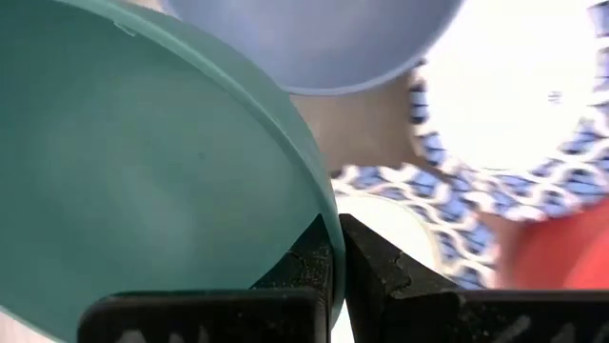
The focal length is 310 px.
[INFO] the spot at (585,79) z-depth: 0.22 m
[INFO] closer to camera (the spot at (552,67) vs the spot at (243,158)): the spot at (243,158)
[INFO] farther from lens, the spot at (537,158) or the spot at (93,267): the spot at (537,158)
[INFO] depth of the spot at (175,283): 0.14 m
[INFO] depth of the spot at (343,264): 0.08 m
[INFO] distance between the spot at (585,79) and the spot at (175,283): 0.30 m
